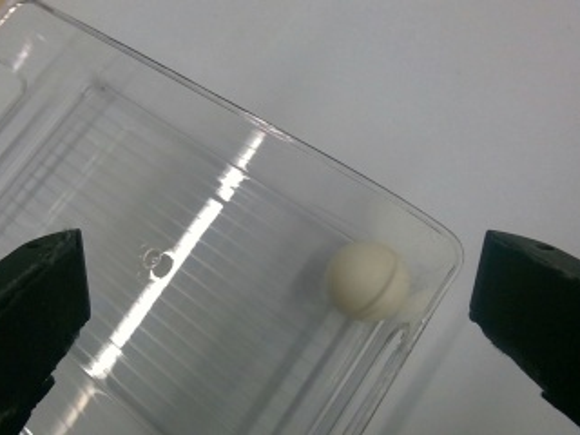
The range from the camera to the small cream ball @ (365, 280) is 0.181 metres.
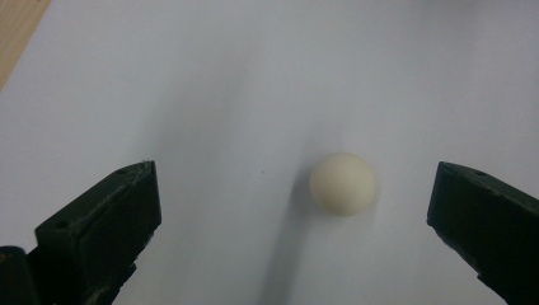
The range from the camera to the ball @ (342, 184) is 0.160 metres.
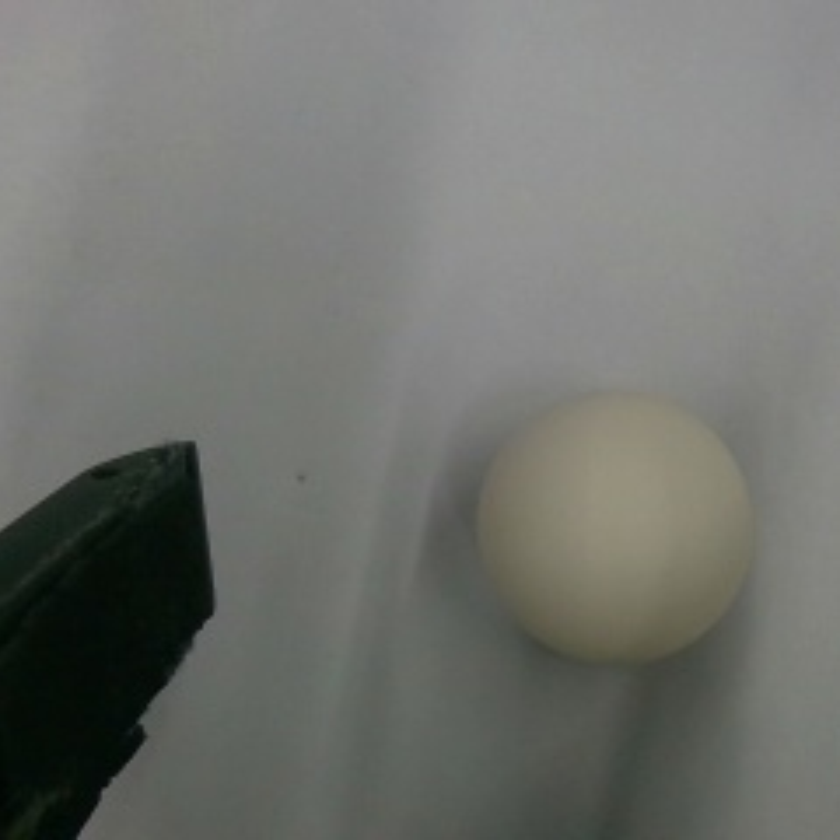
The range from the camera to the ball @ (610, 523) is 0.101 metres.
